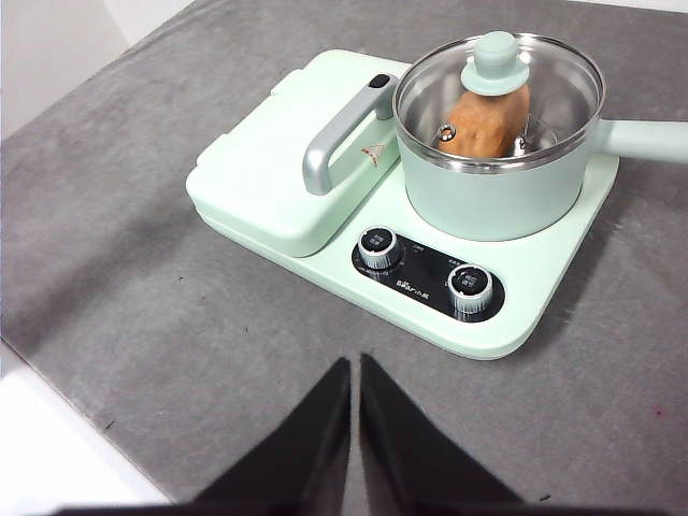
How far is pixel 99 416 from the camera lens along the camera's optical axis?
1.430ft

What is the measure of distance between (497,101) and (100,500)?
446 mm

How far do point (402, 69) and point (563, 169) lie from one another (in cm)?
23.1

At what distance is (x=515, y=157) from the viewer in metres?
0.332

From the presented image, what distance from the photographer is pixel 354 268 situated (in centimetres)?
41.1

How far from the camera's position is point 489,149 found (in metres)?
0.375

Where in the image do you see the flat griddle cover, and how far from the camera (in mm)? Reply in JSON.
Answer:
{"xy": [284, 160], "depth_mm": 462}

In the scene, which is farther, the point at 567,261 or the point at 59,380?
the point at 59,380

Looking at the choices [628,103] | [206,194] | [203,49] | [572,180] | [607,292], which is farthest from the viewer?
[203,49]

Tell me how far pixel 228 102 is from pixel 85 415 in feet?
1.494

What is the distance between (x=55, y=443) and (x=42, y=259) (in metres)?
0.242

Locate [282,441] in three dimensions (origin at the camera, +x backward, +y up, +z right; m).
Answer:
(-0.082, -0.031, -0.012)

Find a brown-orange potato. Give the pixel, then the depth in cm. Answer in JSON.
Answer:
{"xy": [485, 119], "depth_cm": 37.4}

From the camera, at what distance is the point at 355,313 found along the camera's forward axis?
450 millimetres

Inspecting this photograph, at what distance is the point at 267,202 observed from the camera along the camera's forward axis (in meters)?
0.435

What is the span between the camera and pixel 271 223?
42.1 cm

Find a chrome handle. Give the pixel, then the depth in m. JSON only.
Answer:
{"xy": [339, 135], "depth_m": 0.416}

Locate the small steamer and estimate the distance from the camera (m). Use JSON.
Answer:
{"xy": [490, 183], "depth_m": 0.349}

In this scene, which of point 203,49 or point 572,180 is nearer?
point 572,180

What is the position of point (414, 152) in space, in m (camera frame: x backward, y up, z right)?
(-0.369, 0.080, 0.047)

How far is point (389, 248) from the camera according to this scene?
39.3cm
